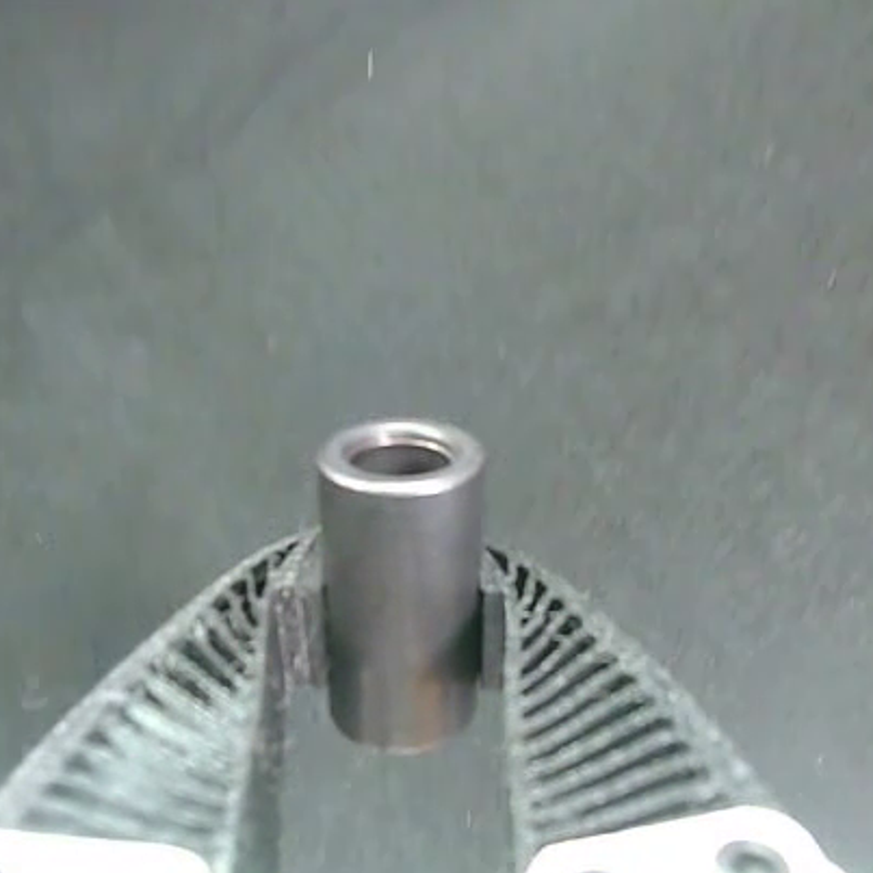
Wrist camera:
I'm curious how wide the upright dark sleeve near (399, 520) is. (in mm) Digits only. 18
The upright dark sleeve near (399, 520), length end to end? (in mm) Digits only. 41
